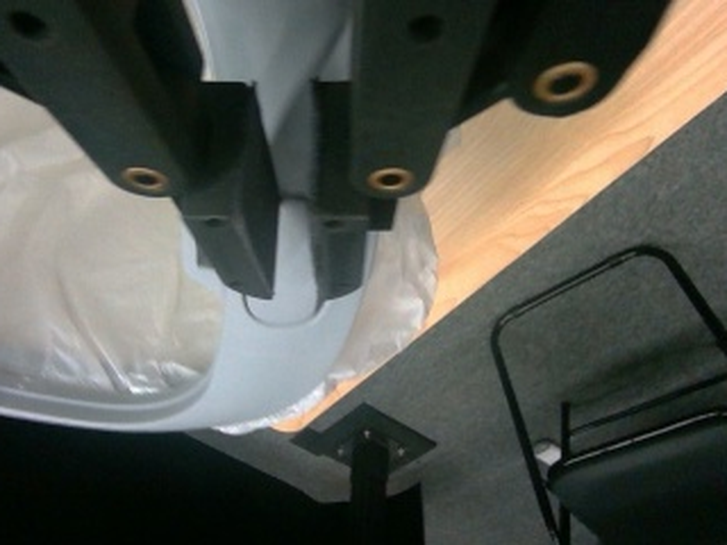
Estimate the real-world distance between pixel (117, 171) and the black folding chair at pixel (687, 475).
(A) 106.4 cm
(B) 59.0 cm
A
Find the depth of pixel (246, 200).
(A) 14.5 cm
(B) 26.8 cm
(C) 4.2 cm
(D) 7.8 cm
D
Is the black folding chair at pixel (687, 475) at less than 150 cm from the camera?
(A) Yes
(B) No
A
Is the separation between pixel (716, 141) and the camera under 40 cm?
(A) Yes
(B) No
B
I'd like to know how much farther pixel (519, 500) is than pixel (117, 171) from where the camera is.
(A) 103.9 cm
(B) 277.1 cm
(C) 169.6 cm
C
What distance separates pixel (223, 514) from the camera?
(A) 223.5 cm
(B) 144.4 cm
B
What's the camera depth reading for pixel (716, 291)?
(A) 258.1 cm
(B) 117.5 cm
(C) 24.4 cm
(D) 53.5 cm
B
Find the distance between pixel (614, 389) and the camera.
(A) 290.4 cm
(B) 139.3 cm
B
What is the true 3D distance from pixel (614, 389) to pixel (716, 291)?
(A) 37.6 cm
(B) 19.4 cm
A
